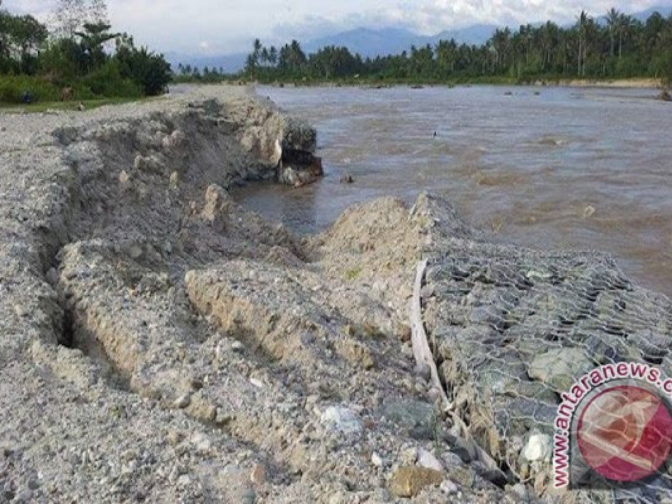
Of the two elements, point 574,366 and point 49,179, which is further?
point 49,179

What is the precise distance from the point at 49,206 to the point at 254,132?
49.0 feet

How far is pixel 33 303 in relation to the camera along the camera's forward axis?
16.8 ft

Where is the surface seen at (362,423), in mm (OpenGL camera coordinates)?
(152, -987, -3930)

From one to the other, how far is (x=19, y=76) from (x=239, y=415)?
27.1 meters

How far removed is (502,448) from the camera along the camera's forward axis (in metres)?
4.10

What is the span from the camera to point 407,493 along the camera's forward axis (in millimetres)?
3270

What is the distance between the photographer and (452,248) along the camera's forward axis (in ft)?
25.5

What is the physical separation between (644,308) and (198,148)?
49.0 ft

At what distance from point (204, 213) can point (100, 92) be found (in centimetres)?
2236

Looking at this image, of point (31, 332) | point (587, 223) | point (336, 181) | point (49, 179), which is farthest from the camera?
point (336, 181)

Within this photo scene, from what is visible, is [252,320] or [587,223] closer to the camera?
[252,320]

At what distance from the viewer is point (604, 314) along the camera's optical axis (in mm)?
5545

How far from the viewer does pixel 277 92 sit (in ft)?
237

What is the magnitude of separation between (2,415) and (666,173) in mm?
18649

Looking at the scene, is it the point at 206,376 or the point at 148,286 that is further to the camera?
the point at 148,286

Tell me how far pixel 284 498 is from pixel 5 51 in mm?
38839

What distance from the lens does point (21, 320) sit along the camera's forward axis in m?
4.86

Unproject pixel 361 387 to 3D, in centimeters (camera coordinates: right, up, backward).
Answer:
(17, -93, -467)

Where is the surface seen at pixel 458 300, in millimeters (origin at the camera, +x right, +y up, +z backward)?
(1046, -413, -5848)

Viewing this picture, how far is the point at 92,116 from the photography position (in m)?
17.1

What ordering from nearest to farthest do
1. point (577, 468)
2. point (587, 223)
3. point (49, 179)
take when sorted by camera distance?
point (577, 468), point (49, 179), point (587, 223)

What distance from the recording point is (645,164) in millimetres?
19936
